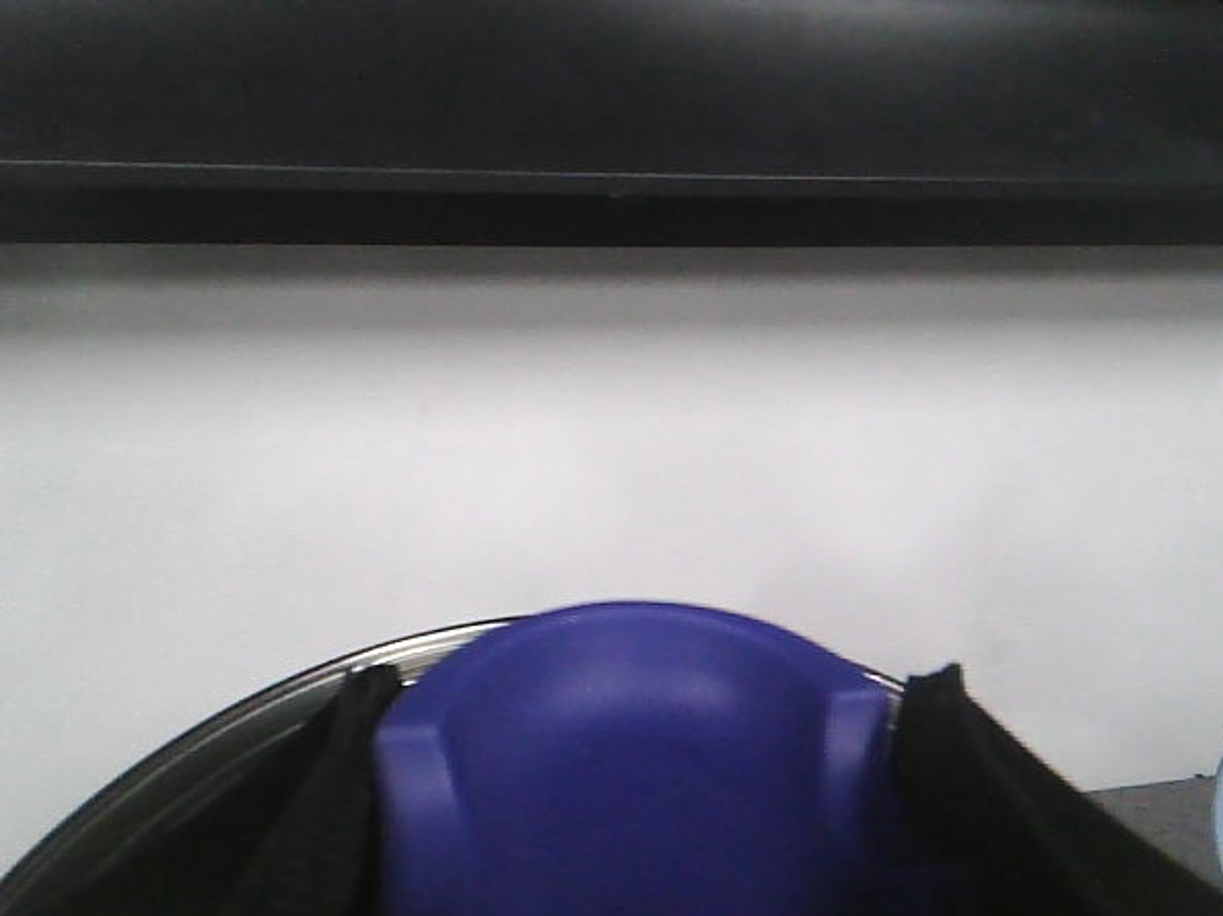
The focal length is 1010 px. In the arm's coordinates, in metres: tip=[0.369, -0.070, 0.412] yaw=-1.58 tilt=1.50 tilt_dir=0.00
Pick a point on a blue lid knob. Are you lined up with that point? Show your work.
Blue lid knob: at (637, 826)
Spot straight below the gripper: (656, 741)
Gap right in the picture ≈ -0.002 m
Gap up in the picture ≈ -0.011 m
Picture right, in the arm's axes = (cos(yaw), sin(yaw)) = (cos(-1.58), sin(-1.58)) = (-0.009, -1.000)
Picture up, in the arm's axes = (-sin(yaw), cos(yaw)) = (1.000, -0.009)
Move = gap right × picture right + gap up × picture up = -0.002 × (-0.009, -1.000) + (-0.011) × (1.000, -0.009) = (-0.011, 0.002) m
Goal = tip + move = (0.369, -0.070) + (-0.011, 0.002) = (0.358, -0.068) m
Length of the move = √((-0.011)² + 0.002²) = 0.011 m
Lined up (within 0.02 m)? 0.011 < 0.02, so yes
